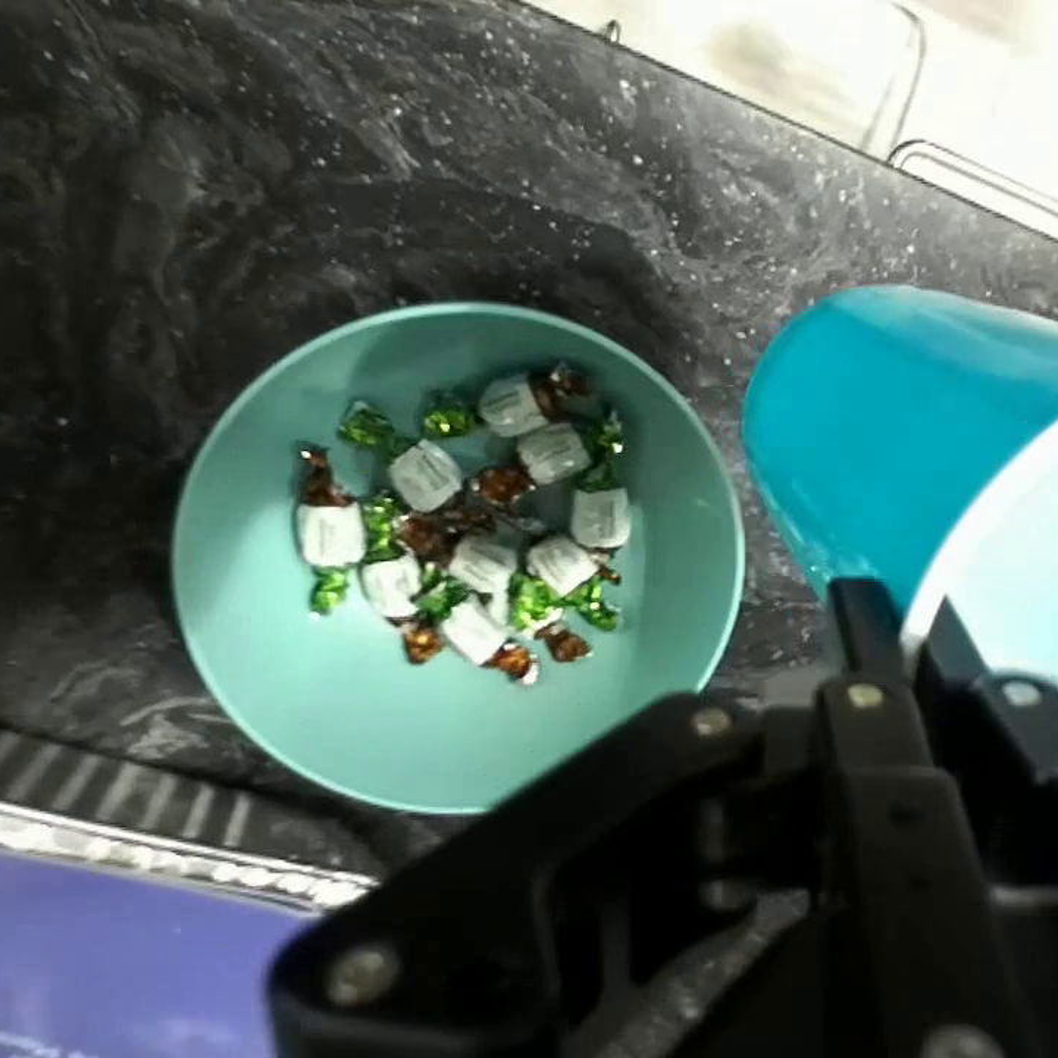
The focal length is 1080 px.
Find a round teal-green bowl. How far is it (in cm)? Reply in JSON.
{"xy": [422, 739], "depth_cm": 37.7}
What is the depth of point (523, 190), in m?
0.36
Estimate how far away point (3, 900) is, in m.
0.35
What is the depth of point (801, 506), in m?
0.20
